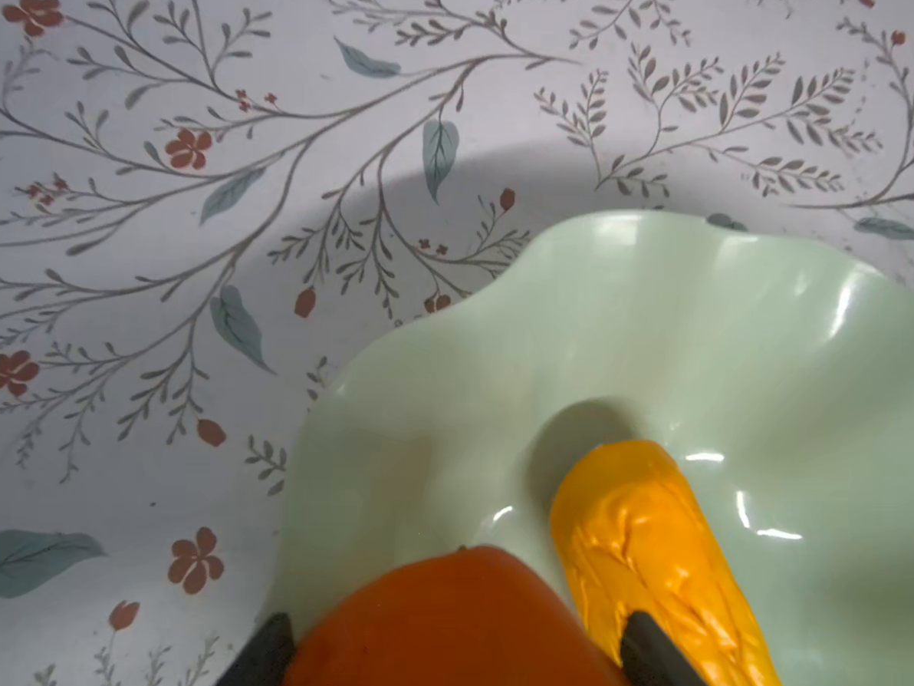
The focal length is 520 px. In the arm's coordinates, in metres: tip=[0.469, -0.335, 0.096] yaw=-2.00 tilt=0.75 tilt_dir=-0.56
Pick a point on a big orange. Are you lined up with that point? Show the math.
Big orange: at (460, 684)
Spot straight below the gripper: (452, 646)
Error right in the picture ≈ -0.001 m
Error up in the picture ≈ 0.000 m
Picture right, in the arm's axes = (cos(yaw), sin(yaw)) = (cos(-2.00), sin(-2.00)) = (-0.416, -0.909)
Picture up, in the arm's axes = (-sin(yaw), cos(yaw)) = (0.909, -0.416)
Move = error right * picture right + error up * picture up = -0.001 * (-0.416, -0.909) + 0.000 * (0.909, -0.416) = (0.000, 0.001) m
Target = tip + move = (0.469, -0.335) + (0.000, 0.001) = (0.469, -0.334) m
Length of the move = sqrt(0.000^2 + 0.001^2) = 0.001 m
Lined up (within 0.02 m)? 0.001 < 0.02, so yes
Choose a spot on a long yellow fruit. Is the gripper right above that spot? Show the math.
Long yellow fruit: at (659, 565)
Spot straight below the gripper: (452, 646)
Error right in the picture ≈ 0.058 m
Error up in the picture ≈ 0.009 m
Picture right, in the arm's axes = (cos(yaw), sin(yaw)) = (cos(-2.00), sin(-2.00)) = (-0.416, -0.909)
Picture up, in the arm's axes = (-sin(yaw), cos(yaw)) = (0.909, -0.416)
Move = error right * picture right + error up * picture up = 0.058 * (-0.416, -0.909) + 0.009 * (0.909, -0.416) = (-0.016, -0.056) m
Target = tip + move = (0.469, -0.335) + (-0.016, -0.056) = (0.453, -0.391) m
Length of the move = sqrt((-0.016)^2 + (-0.056)^2) = 0.058 m
Lined up (within 0.02 m)? 0.058 >= 0.02, so no
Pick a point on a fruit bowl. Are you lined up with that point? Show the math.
Fruit bowl: at (836, 380)
Spot straight below the gripper: (452, 646)
Error right in the picture ≈ 0.115 m
Error up in the picture ≈ 0.054 m
Picture right, in the arm's axes = (cos(yaw), sin(yaw)) = (cos(-2.00), sin(-2.00)) = (-0.416, -0.909)
Picture up, in the arm's axes = (-sin(yaw), cos(yaw)) = (0.909, -0.416)
Move = error right * picture right + error up * picture up = 0.115 * (-0.416, -0.909) + 0.054 * (0.909, -0.416) = (0.001, -0.127) m
Target = tip + move = (0.469, -0.335) + (0.001, -0.127) = (0.470, -0.462) m
Length of the move = sqrt(0.001^2 + (-0.127)^2) = 0.127 m
Lined up (within 0.02 m)? 0.127 >= 0.02, so no
